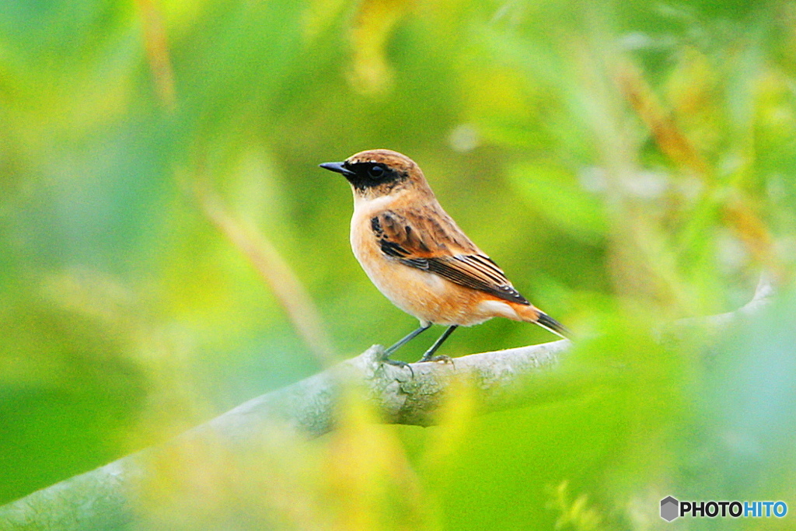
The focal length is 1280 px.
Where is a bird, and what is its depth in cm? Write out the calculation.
Location: (424, 254)
Edge pixels: (343, 161), (565, 337)
Size in pixels = sqrt((565 - 343)^2 + (337 - 161)^2) = 283 px
Actual size: about 11.2 cm
Distance from the camera = focal length * actual size / size in pixels = 1280 * 11.2 / 283 = 50.7 cm
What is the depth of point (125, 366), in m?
0.292
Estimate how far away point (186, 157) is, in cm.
31.3
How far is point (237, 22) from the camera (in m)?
0.317
